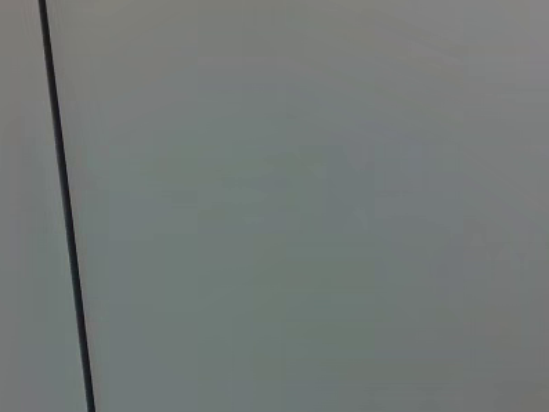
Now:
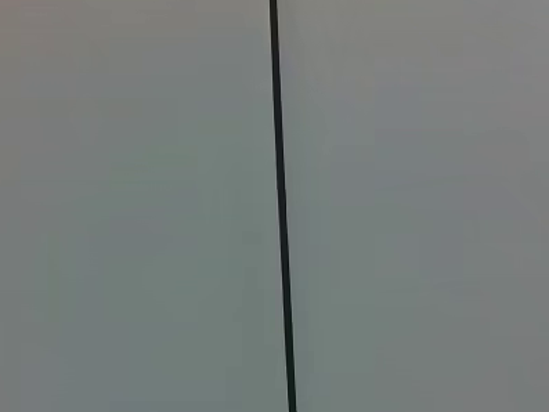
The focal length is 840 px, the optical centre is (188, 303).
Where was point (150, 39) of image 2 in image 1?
out of view
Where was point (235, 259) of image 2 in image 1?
[23, 248]
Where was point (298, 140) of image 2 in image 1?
[76, 128]
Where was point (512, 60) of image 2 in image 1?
[270, 46]
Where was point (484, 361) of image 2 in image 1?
[264, 329]
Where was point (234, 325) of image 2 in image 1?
[26, 313]
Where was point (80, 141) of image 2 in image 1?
out of view
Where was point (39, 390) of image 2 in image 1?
out of view
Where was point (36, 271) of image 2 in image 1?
out of view
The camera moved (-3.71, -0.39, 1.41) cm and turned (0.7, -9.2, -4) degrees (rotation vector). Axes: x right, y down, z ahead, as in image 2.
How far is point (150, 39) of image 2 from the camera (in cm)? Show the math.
Match in image 1: out of view, so can't triangulate
Depth: about 43.6 cm
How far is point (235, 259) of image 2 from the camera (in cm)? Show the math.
Match in image 1: (23, 248)
Lens distortion: small
With the camera's turn undone = (23, 248) rotated by (-0.7, 9.2, 4) degrees = (164, 253)
Shift in x = 164 - 235 = -71 px
Pixels from centre = 164 - 188 = -24 px
Depth = (focal length * move right - pixels from centre * move ahead) / shift = (840 * (-3.71) - (-24) * 1.41) / (-71) = (-3116.4 - (-33.84)) / (-71) = -3082.56 / (-71) = 43.4 cm
